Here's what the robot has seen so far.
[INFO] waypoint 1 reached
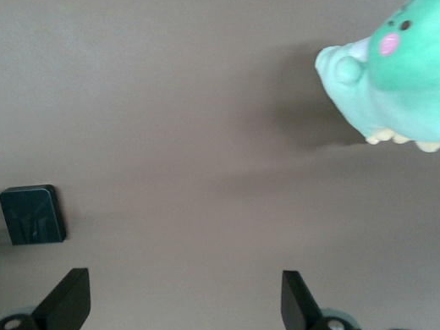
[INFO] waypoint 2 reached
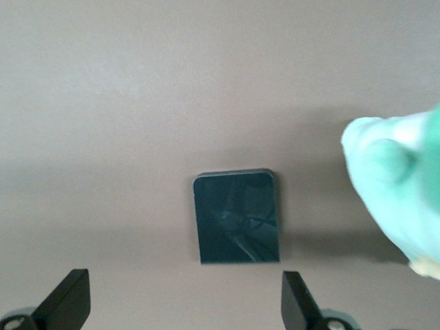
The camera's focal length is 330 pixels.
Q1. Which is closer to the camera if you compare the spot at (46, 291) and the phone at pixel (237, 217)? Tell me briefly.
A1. The phone at pixel (237, 217), by the look of it.

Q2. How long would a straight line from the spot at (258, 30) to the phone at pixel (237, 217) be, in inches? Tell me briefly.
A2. Around 6.4 in, point to point.

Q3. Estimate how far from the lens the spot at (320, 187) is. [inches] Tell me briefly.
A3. 11.4 in or so.

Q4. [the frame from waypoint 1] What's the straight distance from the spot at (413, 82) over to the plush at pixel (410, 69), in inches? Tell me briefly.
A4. I'd say 0.4 in.

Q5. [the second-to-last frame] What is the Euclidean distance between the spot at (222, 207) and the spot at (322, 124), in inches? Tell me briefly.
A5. The distance is about 6.9 in.

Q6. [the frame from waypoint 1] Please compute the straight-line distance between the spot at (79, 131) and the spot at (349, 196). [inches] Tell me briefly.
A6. It's about 15.0 in.

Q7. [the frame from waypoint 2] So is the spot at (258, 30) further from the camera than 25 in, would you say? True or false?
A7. False.

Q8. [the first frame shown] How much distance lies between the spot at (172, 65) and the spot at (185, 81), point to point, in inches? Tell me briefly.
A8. approx 1.0 in

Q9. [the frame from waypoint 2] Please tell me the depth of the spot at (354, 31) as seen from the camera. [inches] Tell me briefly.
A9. It's roughly 10.5 in from the lens.

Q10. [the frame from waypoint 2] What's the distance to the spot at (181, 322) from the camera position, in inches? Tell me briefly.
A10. The camera is 12.9 in from the spot at (181, 322).

